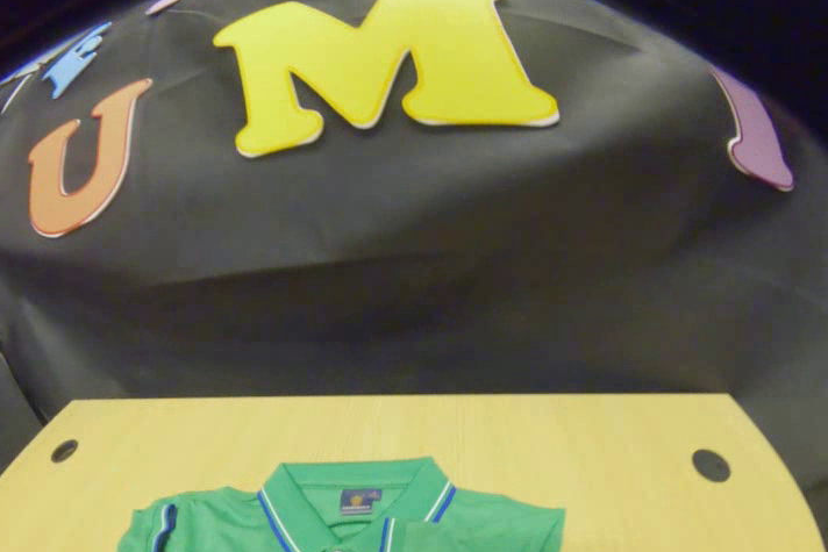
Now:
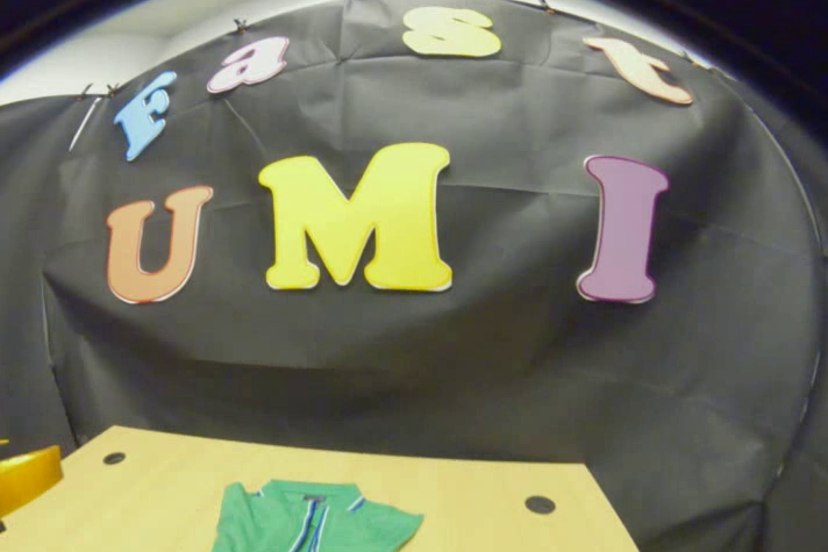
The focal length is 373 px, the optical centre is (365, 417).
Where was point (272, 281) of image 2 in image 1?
[247, 147]
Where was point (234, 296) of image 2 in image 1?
[191, 186]
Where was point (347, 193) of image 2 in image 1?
[353, 22]
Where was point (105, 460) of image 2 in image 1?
[53, 456]
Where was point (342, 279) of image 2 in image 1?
[364, 120]
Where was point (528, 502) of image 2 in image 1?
[695, 461]
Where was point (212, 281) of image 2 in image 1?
[156, 174]
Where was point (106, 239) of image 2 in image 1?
[27, 178]
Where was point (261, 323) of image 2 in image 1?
[237, 212]
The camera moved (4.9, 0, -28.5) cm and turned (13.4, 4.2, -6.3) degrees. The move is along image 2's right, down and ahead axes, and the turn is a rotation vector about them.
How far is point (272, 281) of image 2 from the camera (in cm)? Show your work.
In image 1: (247, 147)
Lens distortion: too large to triangulate
Estimated depth ≈ 64.5 cm
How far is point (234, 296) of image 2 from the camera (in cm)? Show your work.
In image 1: (191, 186)
Lens distortion: too large to triangulate
Estimated depth ≈ 67.0 cm
